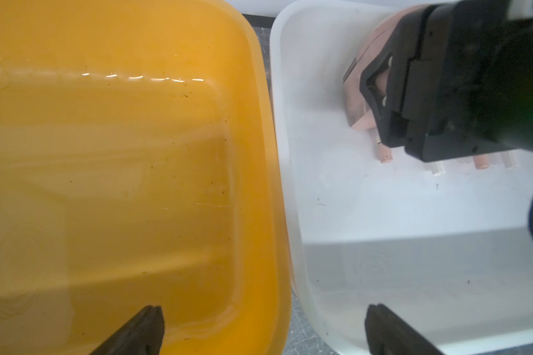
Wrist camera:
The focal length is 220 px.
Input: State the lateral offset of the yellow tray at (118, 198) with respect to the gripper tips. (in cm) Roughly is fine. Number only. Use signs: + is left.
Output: 12
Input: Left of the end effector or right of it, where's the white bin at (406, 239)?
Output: right
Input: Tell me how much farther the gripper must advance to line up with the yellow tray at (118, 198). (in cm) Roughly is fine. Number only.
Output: 9
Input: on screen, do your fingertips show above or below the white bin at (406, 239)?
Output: below
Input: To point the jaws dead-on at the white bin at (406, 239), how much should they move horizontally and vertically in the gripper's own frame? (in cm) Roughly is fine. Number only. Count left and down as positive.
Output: [-14, 5]
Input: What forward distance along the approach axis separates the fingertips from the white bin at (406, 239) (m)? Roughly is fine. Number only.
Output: 0.11
